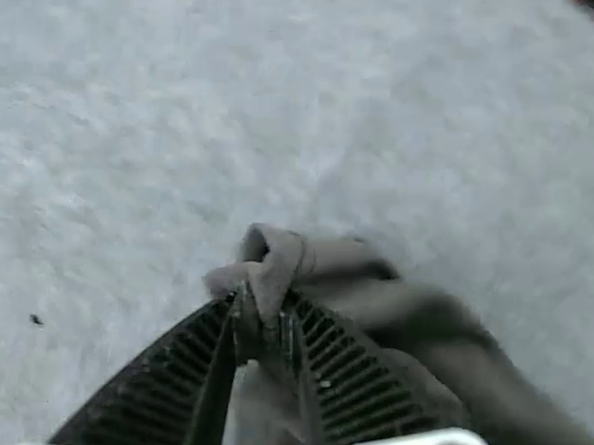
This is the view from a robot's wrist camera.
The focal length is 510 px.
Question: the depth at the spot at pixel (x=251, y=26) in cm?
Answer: Approximately 30.9 centimeters.

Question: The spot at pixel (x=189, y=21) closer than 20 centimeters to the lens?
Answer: No.

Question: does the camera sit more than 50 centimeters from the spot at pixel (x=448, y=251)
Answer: No.

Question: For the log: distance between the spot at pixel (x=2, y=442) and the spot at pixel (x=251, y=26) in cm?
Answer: Approximately 27.1 centimeters.

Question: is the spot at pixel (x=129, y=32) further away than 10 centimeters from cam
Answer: Yes.

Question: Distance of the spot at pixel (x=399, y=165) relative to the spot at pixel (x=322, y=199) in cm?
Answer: Approximately 5.3 centimeters.

